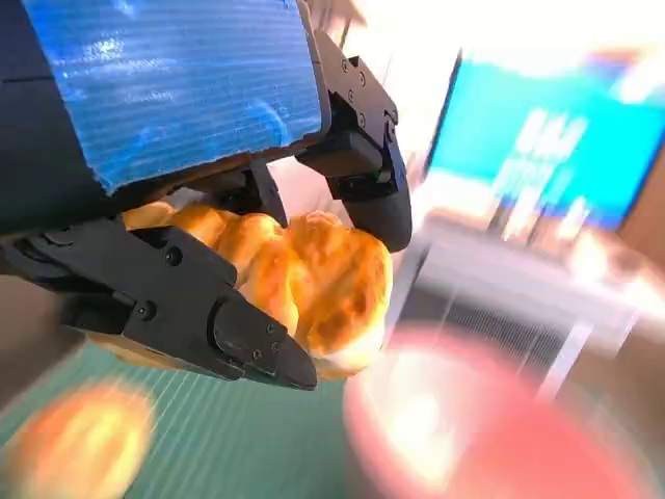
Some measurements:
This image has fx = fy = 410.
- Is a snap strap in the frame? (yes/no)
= No.
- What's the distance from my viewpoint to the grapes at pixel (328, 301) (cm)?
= Grapes not found.
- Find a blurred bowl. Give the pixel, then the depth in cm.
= (499, 438), 32.3 centimeters
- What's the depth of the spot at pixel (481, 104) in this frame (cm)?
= 110.3
